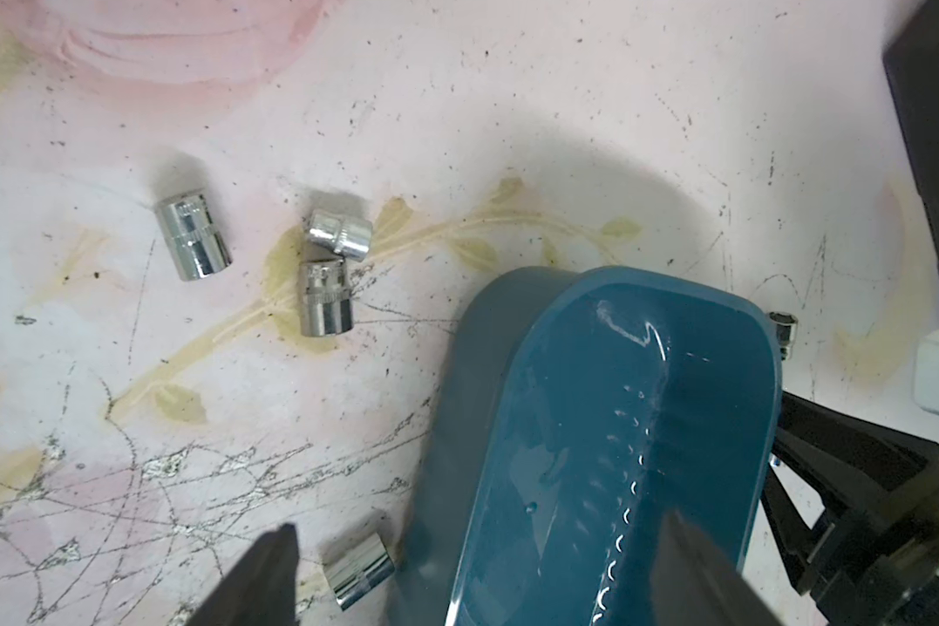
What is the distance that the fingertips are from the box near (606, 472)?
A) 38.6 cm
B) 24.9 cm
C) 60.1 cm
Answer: B) 24.9 cm
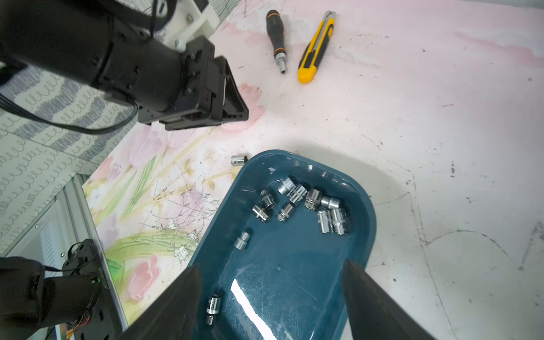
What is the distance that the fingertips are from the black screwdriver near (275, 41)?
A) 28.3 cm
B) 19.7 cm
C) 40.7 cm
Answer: C) 40.7 cm
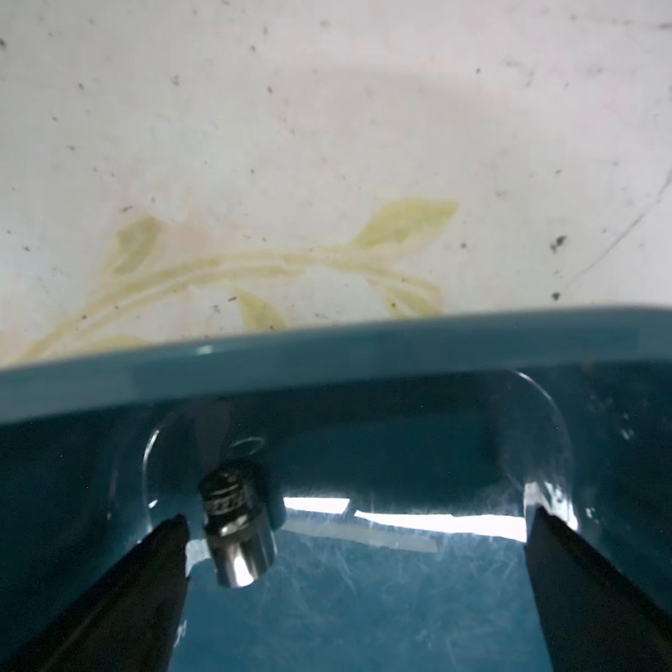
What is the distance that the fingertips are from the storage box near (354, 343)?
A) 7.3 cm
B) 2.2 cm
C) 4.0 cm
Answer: A) 7.3 cm
